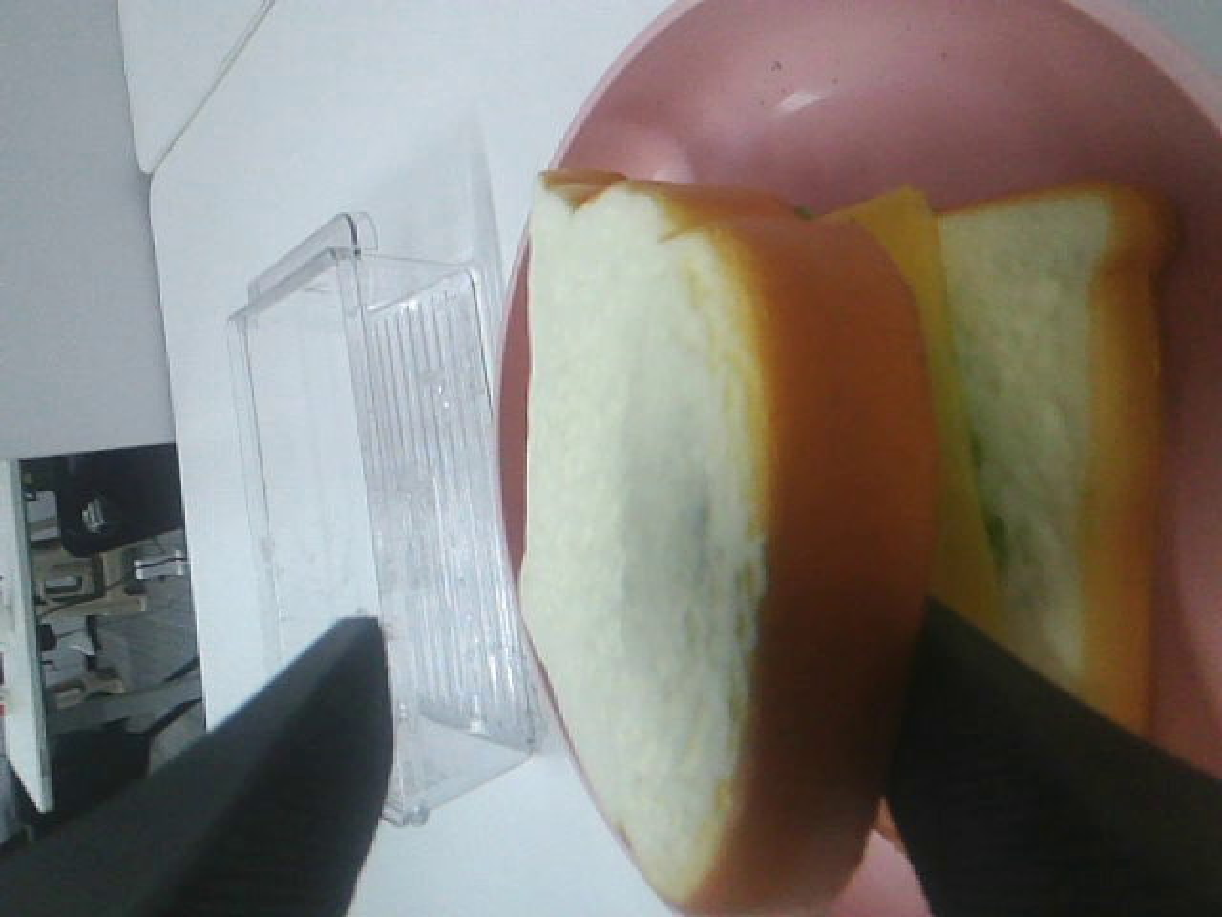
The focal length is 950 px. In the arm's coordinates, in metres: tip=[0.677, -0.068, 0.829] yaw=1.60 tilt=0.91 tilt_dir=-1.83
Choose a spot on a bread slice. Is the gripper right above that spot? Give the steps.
Bread slice: at (732, 453)
Going straight down, the gripper lands at: (618, 670)
Gap right in the picture ≈ 0.024 m
Gap up in the picture ≈ 0.031 m
Picture right, in the arm's axes = (cos(yaw), sin(yaw)) = (cos(1.60), sin(1.60)) = (-0.029, 1.000)
Picture up, in the arm's axes = (-sin(yaw), cos(yaw)) = (-1.000, -0.029)
Move = gap right × picture right + gap up × picture up = 0.024 × (-0.029, 1.000) + 0.031 × (-1.000, -0.029) = (-0.032, 0.023) m
Target = tip + move = (0.677, -0.068) + (-0.032, 0.023) = (0.645, -0.045) m
Length of the move = √((-0.032)² + 0.023²) = 0.039 m
Lined up (within 0.02 m)? 0.039 ≥ 0.02, so no
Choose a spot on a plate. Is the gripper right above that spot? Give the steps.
Plate: at (825, 104)
Going straight down, the gripper lands at: (618, 670)
Gap right in the picture ≈ -0.039 m (measured in the arm's xy plane; from this camera angle, the point appears right of the landing spot)
Gap up in the picture ≈ 0.086 m
Picture right, in the arm's axes = (cos(yaw), sin(yaw)) = (cos(1.60), sin(1.60)) = (-0.029, 1.000)
Picture up, in the arm's axes = (-sin(yaw), cos(yaw)) = (-1.000, -0.029)
Move = gap right × picture right + gap up × picture up = -0.039 × (-0.029, 1.000) + 0.086 × (-1.000, -0.029) = (-0.085, -0.041) m
Target = tip + move = (0.677, -0.068) + (-0.085, -0.041) = (0.592, -0.109) m
Length of the move = √((-0.085)² + (-0.041)²) = 0.094 m
Lined up (within 0.02 m)? 0.094 ≥ 0.02, so no
